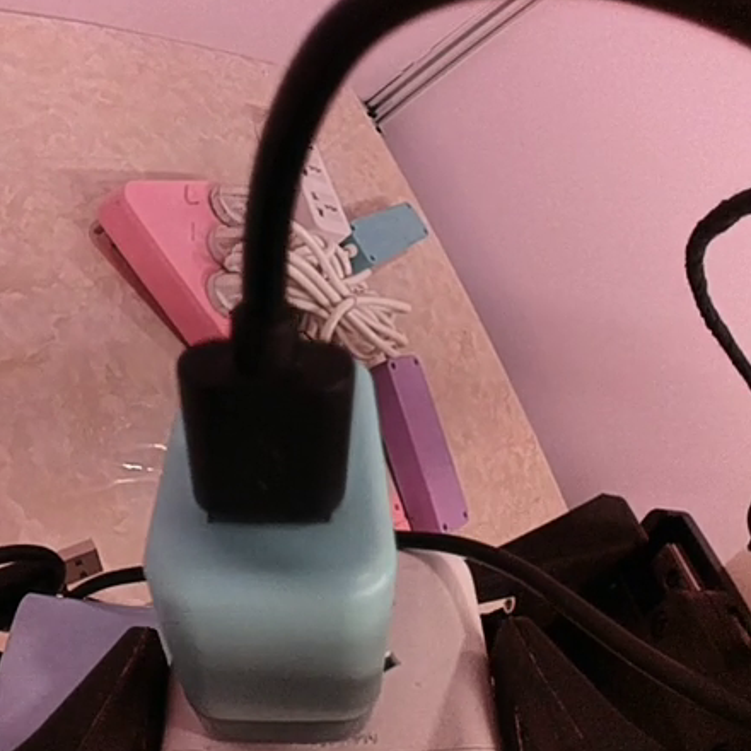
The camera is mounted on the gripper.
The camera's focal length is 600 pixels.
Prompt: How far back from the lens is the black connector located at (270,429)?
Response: 51 mm

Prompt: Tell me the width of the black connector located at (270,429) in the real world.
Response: 14 mm

